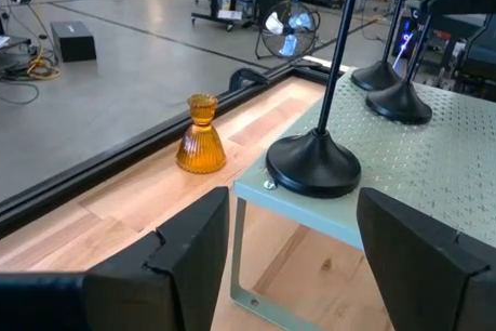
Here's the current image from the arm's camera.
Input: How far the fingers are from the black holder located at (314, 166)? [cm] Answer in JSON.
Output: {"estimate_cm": 14.4}
